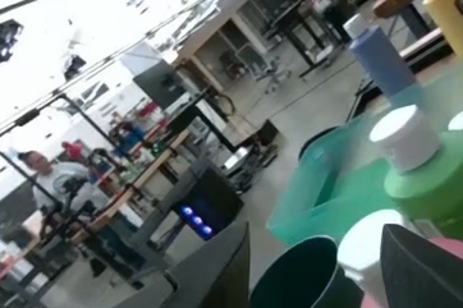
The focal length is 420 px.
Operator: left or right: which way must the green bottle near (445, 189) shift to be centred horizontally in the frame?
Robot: Left.
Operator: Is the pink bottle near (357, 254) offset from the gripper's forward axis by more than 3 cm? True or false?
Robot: False.
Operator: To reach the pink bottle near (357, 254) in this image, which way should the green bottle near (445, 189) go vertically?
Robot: Down.
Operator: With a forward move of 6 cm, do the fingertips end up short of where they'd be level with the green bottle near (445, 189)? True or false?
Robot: True.
